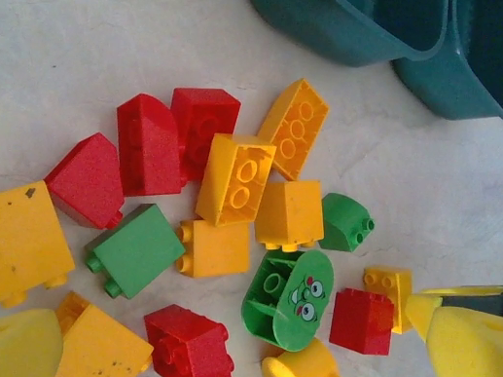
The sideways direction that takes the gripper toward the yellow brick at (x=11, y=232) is left.
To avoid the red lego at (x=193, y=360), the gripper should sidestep right.
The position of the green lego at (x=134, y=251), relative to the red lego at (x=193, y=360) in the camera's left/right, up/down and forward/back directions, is 3.1cm to the left, 4.5cm up and 1.9cm forward.
